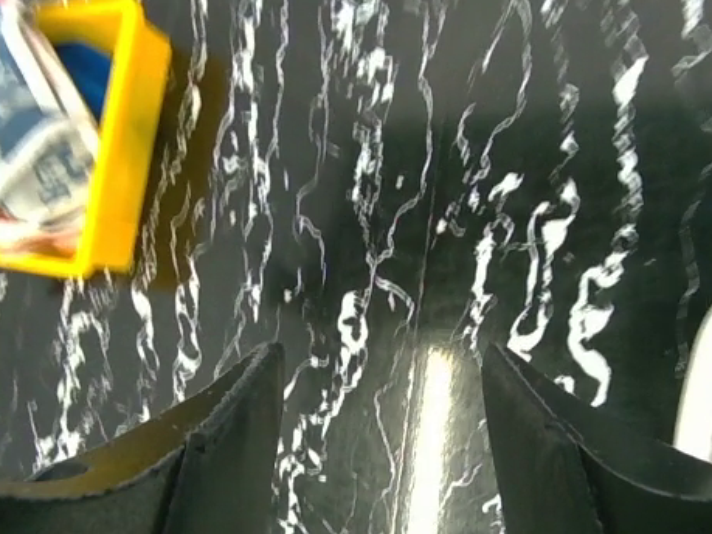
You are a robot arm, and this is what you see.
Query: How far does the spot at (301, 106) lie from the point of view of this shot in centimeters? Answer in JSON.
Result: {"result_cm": 50.7}
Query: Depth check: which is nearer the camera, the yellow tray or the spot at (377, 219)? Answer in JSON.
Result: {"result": "spot at (377, 219)"}
